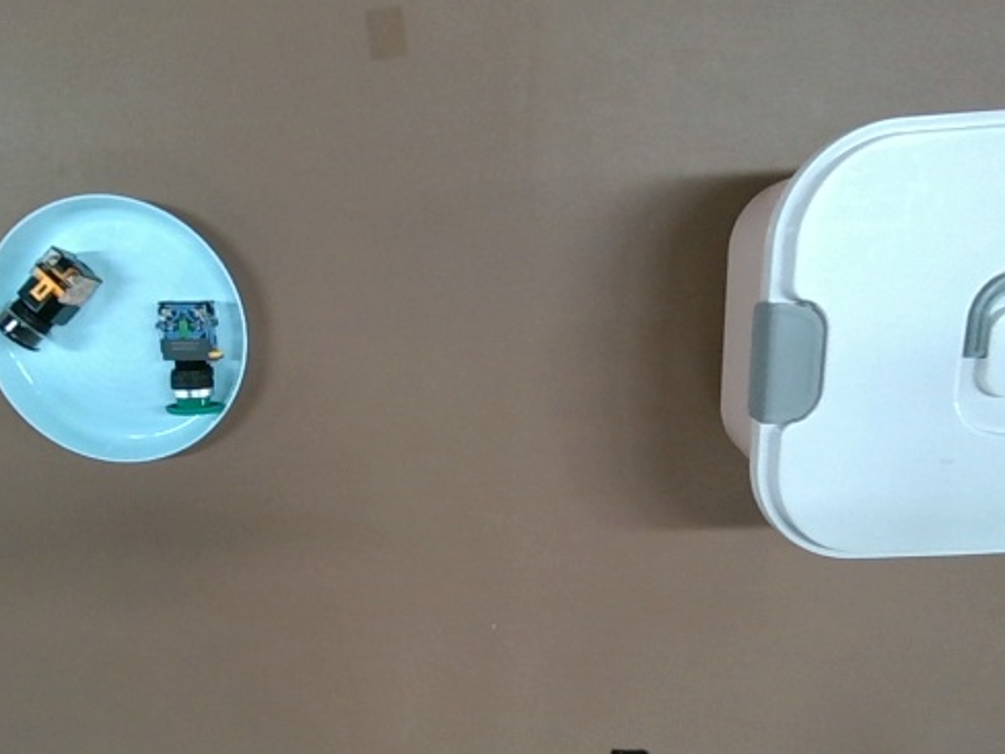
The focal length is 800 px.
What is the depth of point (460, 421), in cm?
59.1
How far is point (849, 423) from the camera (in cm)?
43.5
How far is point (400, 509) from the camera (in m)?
0.611
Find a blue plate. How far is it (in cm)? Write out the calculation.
Position in the image: (89, 390)
Opposite edges: (112, 196), (112, 460)
Size in the image = 460 - 196 = 264 px
True size: about 18.4 cm
Depth = focal length * true size / size in the image = 800 * 18.4 / 264 = 55.8 cm
